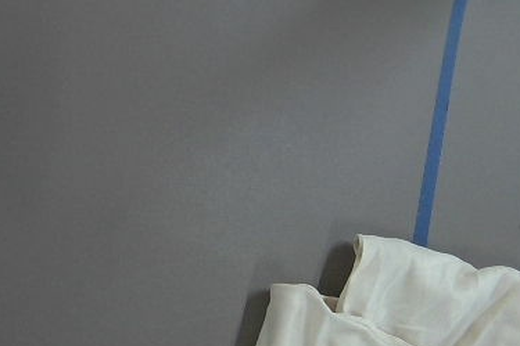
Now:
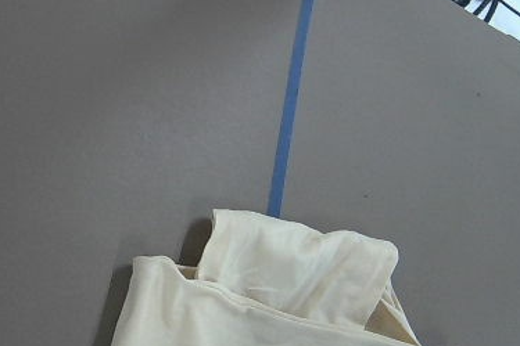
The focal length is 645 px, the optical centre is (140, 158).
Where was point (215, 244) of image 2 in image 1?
[362, 274]
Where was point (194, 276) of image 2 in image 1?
[337, 308]
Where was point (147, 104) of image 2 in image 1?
[288, 114]
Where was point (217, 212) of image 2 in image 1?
[363, 238]
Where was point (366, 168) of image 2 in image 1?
out of view
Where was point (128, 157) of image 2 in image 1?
[266, 171]
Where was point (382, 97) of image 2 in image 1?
out of view
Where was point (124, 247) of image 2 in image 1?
[258, 270]
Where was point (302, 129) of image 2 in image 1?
[454, 148]
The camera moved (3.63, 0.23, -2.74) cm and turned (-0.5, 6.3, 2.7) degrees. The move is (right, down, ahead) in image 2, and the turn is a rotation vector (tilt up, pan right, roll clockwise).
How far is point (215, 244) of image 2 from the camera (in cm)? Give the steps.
Same point in image 1: (362, 274)
Lens distortion: small
With the camera's turn undone = (362, 274) rotated by (0.5, -6.3, -2.7) degrees = (290, 256)
Shift in x = 290 - 215 = 75 px
Pixels from centre = 290 - 140 = 150 px
Depth = (focal length × move right - pixels from centre × move ahead) / shift = (645 × 3.63 - 150 × (-2.74)) / 75 = (2341.35 - (-411)) / 75 = 2752.35 / 75 = 36.7 cm
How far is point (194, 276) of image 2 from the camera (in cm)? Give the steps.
Same point in image 1: (337, 308)
Lens distortion: small
With the camera's turn undone = (337, 308) rotated by (0.5, -6.3, -2.7) degrees = (268, 291)
Shift in x = 268 - 194 = 74 px
Pixels from centre = 268 - 140 = 128 px
Depth = (focal length × move right - pixels from centre × move ahead) / shift = (645 × 3.63 - 128 × (-2.74)) / 74 = (2341.35 - (-350.72)) / 74 = 2692.07 / 74 = 36.4 cm
